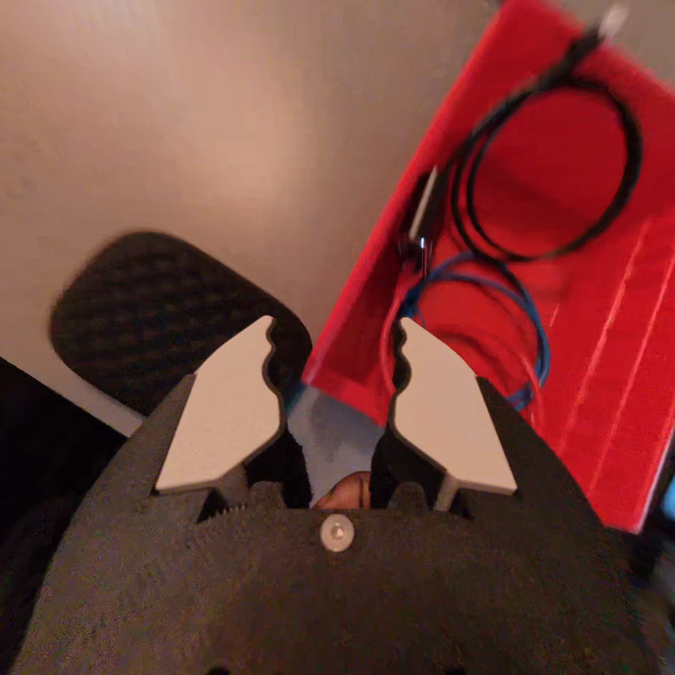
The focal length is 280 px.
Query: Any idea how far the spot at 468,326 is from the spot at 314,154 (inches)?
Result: Around 8.5 inches
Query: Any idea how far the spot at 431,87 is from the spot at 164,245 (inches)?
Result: Around 11.9 inches
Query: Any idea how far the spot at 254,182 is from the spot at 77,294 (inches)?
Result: Around 6.4 inches
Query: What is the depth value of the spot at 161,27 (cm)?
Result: Around 25.2 centimeters
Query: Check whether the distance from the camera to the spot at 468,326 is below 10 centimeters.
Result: No
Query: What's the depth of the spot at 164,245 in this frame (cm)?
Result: Around 21.9 centimeters
